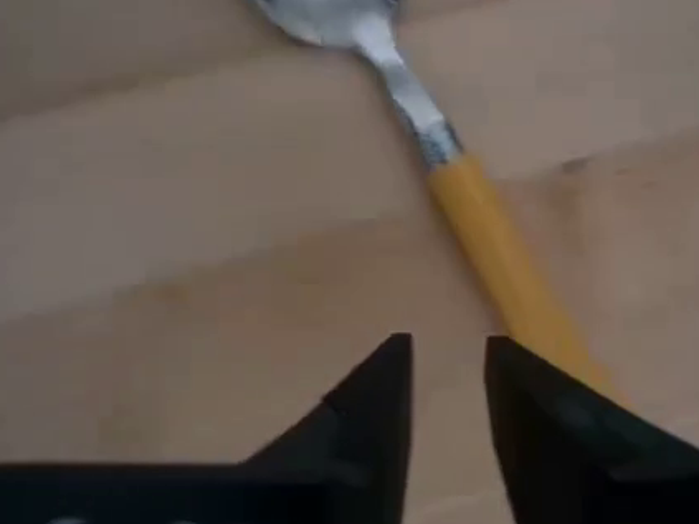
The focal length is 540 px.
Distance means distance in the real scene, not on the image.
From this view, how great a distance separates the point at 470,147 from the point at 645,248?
0.067 m

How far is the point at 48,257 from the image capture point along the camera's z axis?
0.153 m

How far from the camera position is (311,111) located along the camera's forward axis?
0.152 metres

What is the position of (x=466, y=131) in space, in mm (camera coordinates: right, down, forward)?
(35, -38, 155)

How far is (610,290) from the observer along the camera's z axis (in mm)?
164

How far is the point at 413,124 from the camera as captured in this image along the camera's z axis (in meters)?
0.151

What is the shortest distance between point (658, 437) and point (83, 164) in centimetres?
14.8

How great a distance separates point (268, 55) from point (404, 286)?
0.246ft

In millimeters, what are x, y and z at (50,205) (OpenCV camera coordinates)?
(-79, -15, 151)

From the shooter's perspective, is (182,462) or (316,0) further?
(182,462)

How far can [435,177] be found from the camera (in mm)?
152

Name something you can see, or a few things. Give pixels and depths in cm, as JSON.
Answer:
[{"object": "spoon", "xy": [437, 149], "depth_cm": 15.1}, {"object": "wooden table", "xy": [91, 250], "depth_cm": 15.4}]

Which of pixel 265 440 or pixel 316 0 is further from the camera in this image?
pixel 265 440

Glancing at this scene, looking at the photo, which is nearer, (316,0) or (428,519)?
(316,0)

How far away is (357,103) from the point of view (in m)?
0.152

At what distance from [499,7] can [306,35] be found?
0.184 feet

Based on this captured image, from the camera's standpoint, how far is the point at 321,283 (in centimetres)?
15.9

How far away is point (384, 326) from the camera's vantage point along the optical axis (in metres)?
0.162
